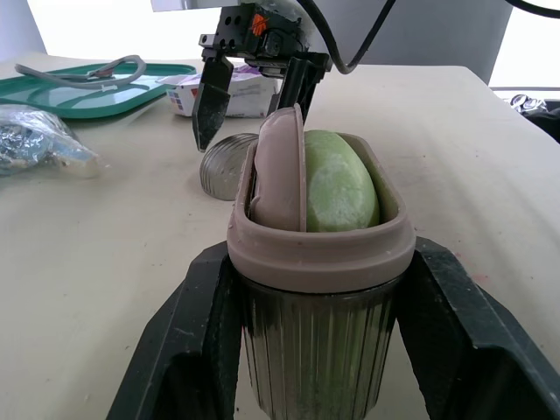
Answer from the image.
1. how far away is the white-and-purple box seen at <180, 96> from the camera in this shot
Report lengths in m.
0.353 m
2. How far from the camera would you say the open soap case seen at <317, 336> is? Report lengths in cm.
7.0 cm
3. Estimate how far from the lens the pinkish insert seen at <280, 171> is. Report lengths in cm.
7.3 cm
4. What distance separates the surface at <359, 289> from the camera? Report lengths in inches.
2.5 in
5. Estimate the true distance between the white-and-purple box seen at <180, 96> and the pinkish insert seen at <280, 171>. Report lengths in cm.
31.8 cm
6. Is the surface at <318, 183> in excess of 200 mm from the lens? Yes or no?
no
